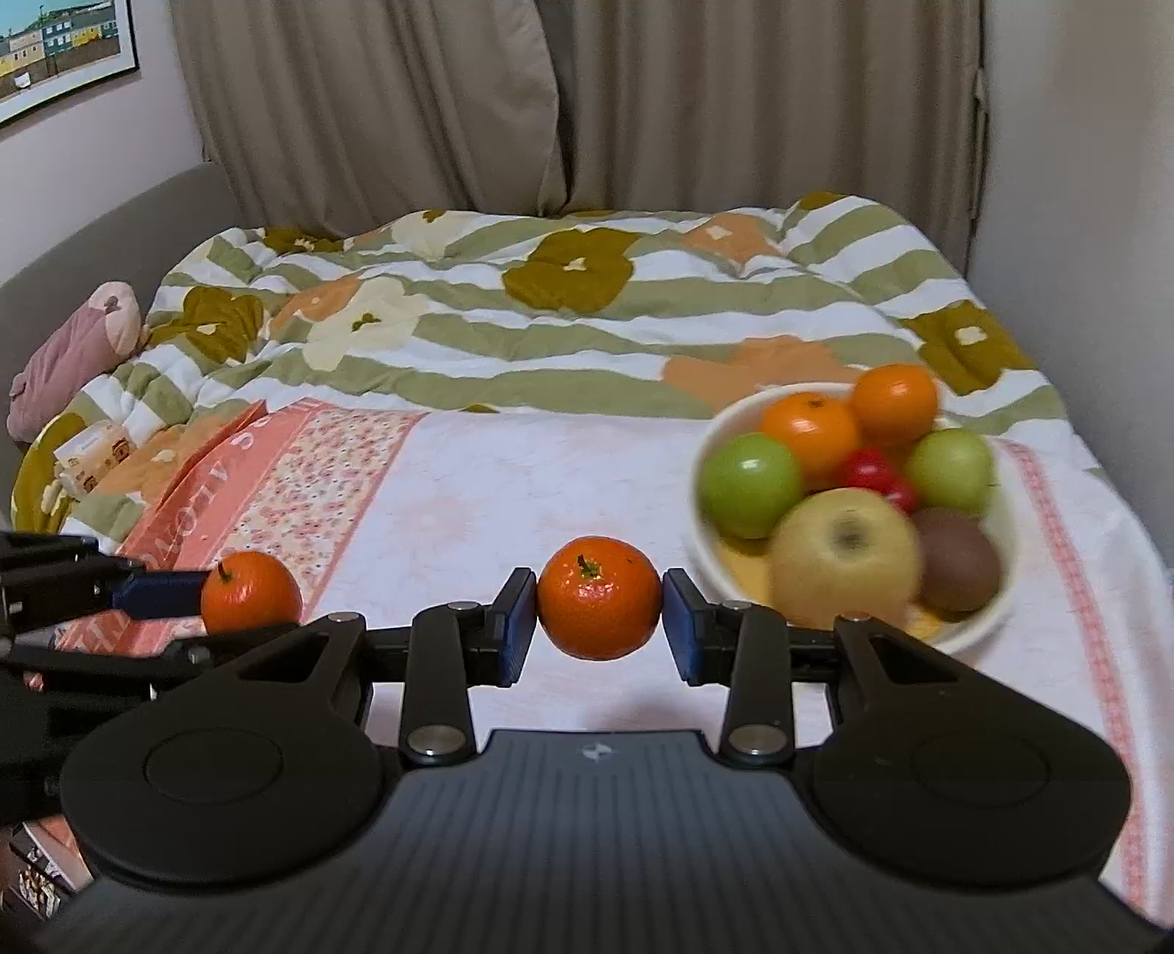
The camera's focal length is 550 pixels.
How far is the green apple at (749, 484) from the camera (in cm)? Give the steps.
Physical size ≈ 5.4 cm
Endpoints: (714, 525), (783, 445)
Size in pixels = √((783 - 714)² + (525 - 445)²) = 106 px
Distance = focal length · physical size / size in pixels = 550 · 5.4 / 106 = 28.0 cm
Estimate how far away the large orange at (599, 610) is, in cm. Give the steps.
Physical size ≈ 3.2 cm
Endpoints: (599, 536), (599, 660)
Size in pixels = 660 - 536 = 124 px
Distance = focal length · physical size / size in pixels = 550 · 3.2 / 124 = 14.2 cm
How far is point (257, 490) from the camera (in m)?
0.364
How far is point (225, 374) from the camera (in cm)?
87.2
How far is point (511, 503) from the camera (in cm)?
33.4
